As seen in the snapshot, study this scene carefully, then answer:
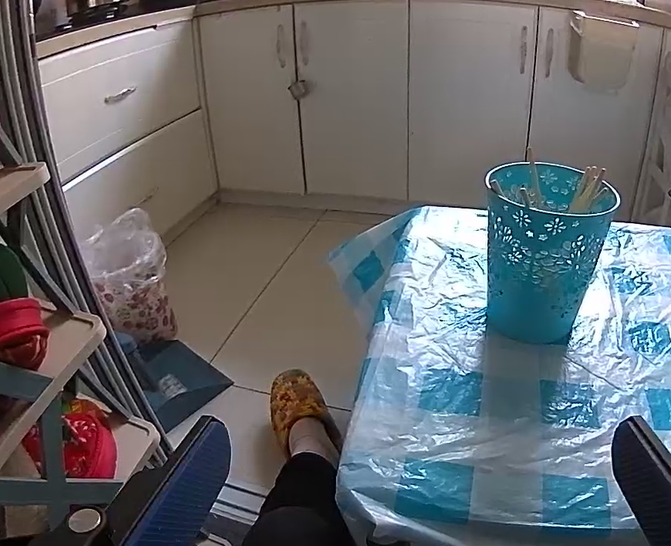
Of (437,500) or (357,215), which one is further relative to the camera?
(357,215)

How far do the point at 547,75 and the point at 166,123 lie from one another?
1178 mm

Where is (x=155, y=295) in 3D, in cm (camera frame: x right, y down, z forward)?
(-43.1, 5.0, 107.4)

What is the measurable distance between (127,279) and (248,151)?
2.618 feet

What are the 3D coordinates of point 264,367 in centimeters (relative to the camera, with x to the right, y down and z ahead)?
(-16.6, 21.4, 107.5)

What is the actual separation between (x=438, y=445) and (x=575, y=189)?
0.304 m

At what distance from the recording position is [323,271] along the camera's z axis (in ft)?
4.526

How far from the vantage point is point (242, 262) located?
4.758 ft

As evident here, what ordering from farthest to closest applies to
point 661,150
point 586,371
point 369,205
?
point 369,205 → point 661,150 → point 586,371

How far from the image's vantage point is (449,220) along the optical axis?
0.678 meters

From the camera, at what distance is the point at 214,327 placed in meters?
1.213

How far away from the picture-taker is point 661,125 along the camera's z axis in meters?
1.068

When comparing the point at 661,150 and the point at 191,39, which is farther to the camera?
the point at 191,39

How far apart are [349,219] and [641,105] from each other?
3.327ft

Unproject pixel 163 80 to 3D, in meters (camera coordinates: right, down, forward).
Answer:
(-0.572, -0.606, 1.369)

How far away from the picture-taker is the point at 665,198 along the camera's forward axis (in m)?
0.999

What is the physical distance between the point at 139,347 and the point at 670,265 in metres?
1.124

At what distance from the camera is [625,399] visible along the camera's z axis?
373 mm

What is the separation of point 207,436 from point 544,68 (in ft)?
4.452

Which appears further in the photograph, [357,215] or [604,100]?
[357,215]

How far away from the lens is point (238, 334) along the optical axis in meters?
1.179

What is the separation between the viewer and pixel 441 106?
52.51 inches

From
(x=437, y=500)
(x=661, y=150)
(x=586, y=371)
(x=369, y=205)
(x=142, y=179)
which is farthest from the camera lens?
(x=369, y=205)
